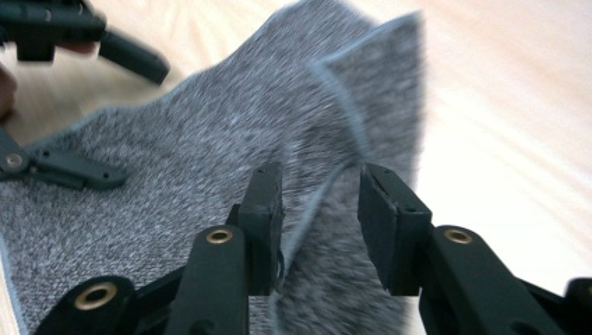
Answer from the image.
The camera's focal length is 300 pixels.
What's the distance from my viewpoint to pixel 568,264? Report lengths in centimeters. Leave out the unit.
14.8
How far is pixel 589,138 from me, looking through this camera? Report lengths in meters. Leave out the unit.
0.179
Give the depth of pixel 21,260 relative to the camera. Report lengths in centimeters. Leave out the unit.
15.2
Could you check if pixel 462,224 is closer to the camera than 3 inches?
Nope
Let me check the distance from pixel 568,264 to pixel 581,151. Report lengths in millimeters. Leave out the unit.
71
